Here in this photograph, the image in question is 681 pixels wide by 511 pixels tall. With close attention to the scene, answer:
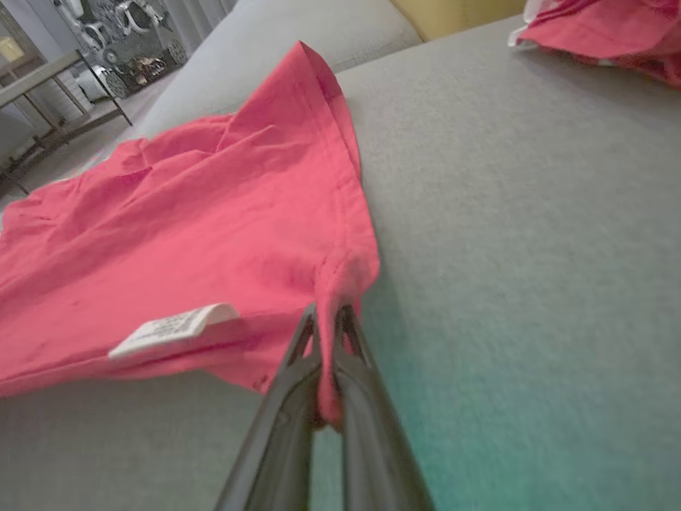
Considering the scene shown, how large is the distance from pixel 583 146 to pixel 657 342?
0.11 metres

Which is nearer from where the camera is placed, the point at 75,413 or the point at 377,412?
the point at 377,412

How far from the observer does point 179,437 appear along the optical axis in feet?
0.50

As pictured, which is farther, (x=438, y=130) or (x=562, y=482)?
(x=438, y=130)

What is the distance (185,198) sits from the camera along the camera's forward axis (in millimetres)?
236

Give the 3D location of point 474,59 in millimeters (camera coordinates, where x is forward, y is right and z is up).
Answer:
(296, 107, 156)

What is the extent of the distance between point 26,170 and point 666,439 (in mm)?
3111

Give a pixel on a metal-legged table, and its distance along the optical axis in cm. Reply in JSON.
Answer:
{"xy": [33, 79], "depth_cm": 170.5}

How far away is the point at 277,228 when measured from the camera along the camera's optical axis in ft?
0.63

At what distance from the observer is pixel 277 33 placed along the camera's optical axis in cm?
70.7

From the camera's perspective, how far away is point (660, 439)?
0.11 meters

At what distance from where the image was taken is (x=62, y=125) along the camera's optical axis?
2.65 meters

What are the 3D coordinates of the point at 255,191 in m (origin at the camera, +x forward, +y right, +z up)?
(0.229, -0.055, 0.041)

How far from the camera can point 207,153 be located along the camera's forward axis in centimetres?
26.7

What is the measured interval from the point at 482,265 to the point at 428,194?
55mm

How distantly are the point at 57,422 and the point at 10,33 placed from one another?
148.54 inches

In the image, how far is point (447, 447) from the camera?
0.12m

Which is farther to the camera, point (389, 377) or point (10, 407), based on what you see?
point (10, 407)
